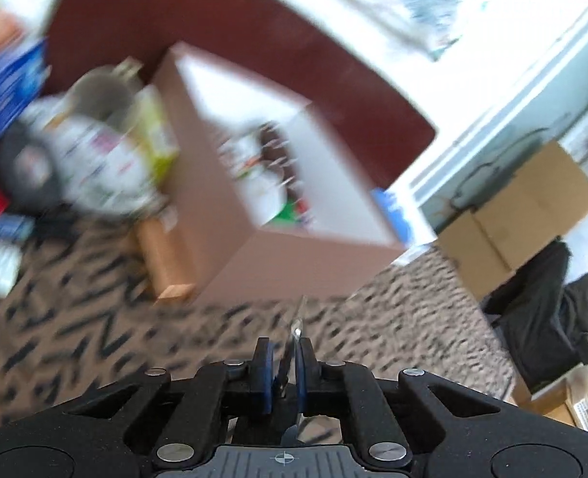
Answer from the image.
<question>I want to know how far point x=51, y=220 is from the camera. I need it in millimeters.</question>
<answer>About 256 millimeters from the camera.</answer>
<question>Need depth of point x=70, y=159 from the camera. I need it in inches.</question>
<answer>Maybe 10.4 inches.</answer>
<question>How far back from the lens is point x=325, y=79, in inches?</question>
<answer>Point x=325, y=79 sits about 21.9 inches away.</answer>
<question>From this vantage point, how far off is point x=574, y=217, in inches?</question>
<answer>The depth is 45.3 inches.</answer>
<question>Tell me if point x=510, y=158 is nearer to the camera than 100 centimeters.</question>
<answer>No.</answer>
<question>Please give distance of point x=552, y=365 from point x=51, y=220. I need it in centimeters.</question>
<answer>It's about 221.8 centimeters.</answer>
